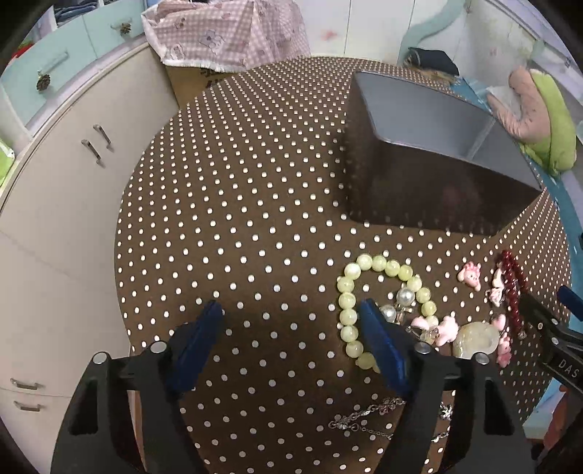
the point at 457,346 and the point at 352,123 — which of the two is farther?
the point at 352,123

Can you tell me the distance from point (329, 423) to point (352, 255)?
10.3cm

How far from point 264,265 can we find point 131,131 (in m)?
0.853

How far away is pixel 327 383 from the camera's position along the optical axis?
0.106 meters

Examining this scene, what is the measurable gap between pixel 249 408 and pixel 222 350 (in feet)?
0.124

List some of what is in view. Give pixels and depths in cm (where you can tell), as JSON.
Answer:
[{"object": "grey divided box", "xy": [430, 146]}, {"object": "round table", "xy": [255, 182], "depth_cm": 16.5}, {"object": "green bead bracelet", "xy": [350, 310]}]

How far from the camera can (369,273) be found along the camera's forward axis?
133 mm

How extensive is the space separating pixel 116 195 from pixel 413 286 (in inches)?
33.58

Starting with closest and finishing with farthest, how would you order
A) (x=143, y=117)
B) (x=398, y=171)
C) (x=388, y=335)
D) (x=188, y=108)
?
(x=388, y=335) → (x=398, y=171) → (x=188, y=108) → (x=143, y=117)

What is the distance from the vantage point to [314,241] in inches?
5.62

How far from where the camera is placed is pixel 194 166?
17.7 cm

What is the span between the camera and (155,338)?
0.375 feet

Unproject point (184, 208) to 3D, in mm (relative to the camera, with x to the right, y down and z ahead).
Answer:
(-83, -28, 157)

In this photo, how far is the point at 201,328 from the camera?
3.34 inches

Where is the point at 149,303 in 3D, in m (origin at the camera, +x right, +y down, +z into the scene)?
(-0.096, 0.039, 0.126)

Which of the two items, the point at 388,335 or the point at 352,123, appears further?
the point at 352,123

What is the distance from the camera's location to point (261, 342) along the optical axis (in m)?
0.116

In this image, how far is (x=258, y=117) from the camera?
8.11 inches
